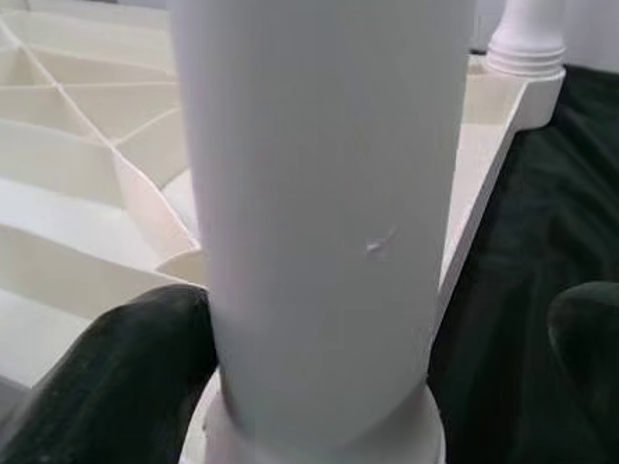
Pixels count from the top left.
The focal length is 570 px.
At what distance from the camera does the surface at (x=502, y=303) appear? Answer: Roughly 7.3 in.
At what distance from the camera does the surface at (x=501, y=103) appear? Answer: Roughly 12.3 in.
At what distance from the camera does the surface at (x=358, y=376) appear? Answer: Roughly 2.9 in.
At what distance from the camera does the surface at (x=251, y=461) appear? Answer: Roughly 3.3 in.
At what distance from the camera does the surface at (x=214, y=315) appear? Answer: Roughly 3.1 in.
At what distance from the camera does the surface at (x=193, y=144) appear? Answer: Roughly 2.7 in.
